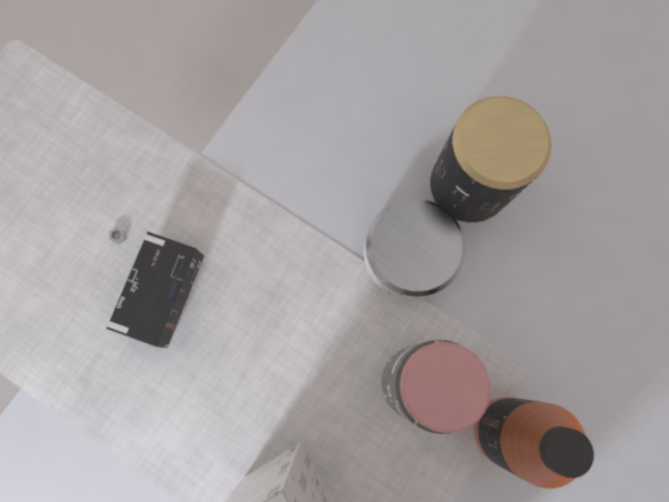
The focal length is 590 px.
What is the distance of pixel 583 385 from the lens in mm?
512

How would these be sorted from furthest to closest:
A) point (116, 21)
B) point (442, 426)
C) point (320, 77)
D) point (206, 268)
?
point (116, 21) > point (320, 77) > point (206, 268) > point (442, 426)

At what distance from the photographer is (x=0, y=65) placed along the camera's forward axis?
564 millimetres

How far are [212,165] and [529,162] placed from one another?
280mm

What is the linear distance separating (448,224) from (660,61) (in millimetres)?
281

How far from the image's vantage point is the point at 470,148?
43.7 centimetres

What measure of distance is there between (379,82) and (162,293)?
281 millimetres

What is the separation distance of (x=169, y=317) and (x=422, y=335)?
21.6 centimetres

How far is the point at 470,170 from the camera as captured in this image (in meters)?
0.44

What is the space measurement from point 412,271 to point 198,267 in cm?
18.7

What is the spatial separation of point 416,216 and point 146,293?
0.768ft

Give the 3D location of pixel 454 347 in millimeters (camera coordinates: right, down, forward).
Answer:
(78, 62, 385)

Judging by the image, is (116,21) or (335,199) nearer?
(335,199)

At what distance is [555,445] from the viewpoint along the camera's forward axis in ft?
1.22

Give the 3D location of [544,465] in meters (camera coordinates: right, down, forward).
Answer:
(0.137, 0.140, 0.387)

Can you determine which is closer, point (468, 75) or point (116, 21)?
point (468, 75)

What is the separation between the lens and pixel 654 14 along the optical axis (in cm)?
58.3

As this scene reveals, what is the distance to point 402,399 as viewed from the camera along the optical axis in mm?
386

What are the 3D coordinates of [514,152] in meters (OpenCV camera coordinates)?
(0.133, -0.073, 0.437)

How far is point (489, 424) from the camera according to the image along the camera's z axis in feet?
1.51

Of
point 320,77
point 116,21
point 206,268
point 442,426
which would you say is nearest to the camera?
point 442,426

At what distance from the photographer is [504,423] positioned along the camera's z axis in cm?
42.5

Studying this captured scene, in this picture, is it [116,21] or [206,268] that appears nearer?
[206,268]
